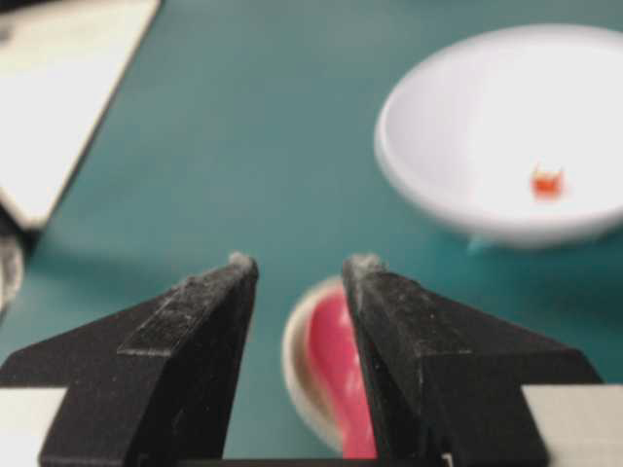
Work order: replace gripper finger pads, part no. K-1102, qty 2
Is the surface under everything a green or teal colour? Yes, the surface is a dark teal green.
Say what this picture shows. A blurry wrist-camera view of black gripper fingers over a teal surface, with a white dish holding a small orange-red piece and a pink-red item with a pale rim between the fingers.
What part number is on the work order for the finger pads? K-1102
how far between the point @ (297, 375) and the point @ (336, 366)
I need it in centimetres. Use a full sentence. The distance of the point @ (297, 375) from the point @ (336, 366) is about 2.5 cm.
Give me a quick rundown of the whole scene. Two dark gripper fingers come in from the bottom of the frame, with a pink-red object with a pale rim between them. A white round dish with a small orange-red piece in it sits at the upper right, and a pale flat-looking item is at the upper left. Everything is over a teal surface and the image is quite blurry.
